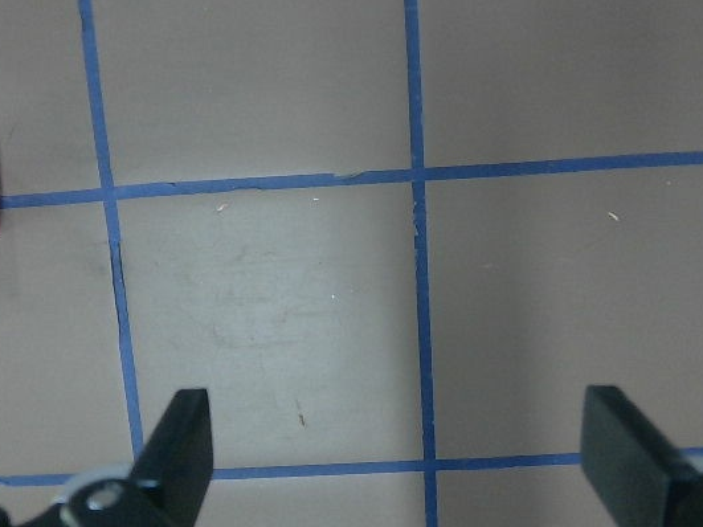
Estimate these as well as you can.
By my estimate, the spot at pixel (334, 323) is 0.489 m from the camera.
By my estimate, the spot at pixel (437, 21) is 0.448 m from the camera.
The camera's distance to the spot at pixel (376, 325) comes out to 0.488 m.
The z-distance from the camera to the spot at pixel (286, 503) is 0.517 m.
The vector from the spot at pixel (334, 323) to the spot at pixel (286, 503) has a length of 0.159 m.
